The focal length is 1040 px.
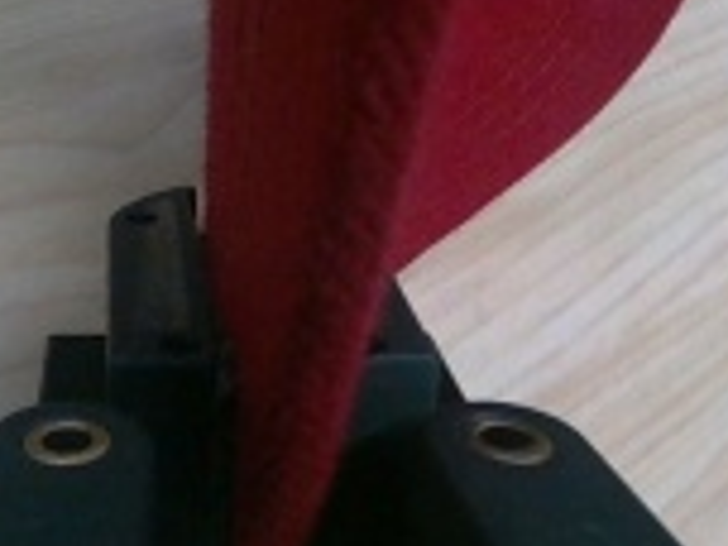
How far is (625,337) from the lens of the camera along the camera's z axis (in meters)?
0.199

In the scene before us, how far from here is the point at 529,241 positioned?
8.03 inches

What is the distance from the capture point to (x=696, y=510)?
7.20 inches

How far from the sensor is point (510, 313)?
0.193m

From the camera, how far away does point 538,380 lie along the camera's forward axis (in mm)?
187

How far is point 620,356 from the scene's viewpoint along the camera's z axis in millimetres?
196

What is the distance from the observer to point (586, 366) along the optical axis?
0.630 feet

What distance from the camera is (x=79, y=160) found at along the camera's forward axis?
181mm
